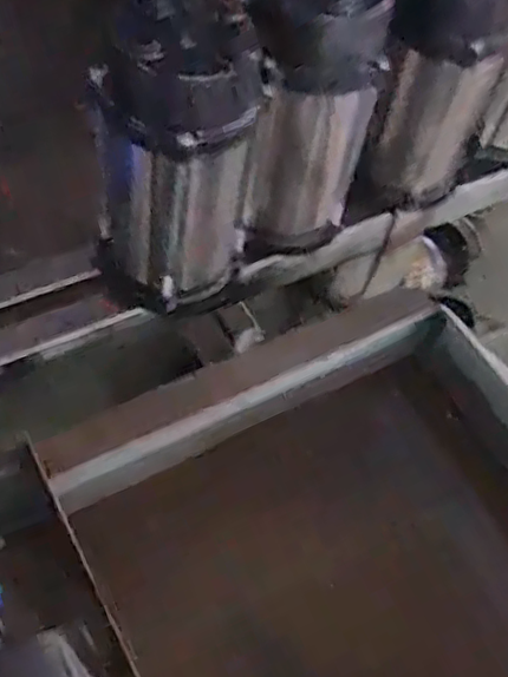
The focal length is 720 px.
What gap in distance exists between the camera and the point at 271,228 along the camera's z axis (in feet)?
2.343

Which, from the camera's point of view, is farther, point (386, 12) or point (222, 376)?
point (222, 376)

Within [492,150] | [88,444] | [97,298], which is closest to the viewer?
[88,444]

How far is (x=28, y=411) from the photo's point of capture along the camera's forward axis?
689 millimetres

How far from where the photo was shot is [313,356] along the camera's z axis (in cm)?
69.5

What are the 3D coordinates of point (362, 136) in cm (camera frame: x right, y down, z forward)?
(9.5, -18.0, 65.5)

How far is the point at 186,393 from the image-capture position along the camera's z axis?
0.654m

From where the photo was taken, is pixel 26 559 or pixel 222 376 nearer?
pixel 26 559

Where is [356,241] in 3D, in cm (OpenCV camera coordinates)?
(11.0, -10.5, 79.3)

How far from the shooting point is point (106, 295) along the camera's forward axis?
693mm

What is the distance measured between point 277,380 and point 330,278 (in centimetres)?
22.1

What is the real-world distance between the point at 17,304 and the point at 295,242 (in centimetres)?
28.3

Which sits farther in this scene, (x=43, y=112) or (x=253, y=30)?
(x=43, y=112)

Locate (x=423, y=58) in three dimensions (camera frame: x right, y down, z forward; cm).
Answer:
(14.9, -24.7, 65.7)

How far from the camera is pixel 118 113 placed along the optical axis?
0.557m

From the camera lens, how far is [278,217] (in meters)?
0.707

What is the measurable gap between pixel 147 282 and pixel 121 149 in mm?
145

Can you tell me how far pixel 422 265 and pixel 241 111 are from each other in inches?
39.36

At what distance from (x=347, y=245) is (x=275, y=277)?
0.281 feet

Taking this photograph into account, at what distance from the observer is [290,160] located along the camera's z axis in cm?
65.6

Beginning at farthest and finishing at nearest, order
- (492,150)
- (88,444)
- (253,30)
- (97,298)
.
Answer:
1. (492,150)
2. (97,298)
3. (88,444)
4. (253,30)

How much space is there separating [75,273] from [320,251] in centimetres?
26.0

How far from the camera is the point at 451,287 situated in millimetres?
1720
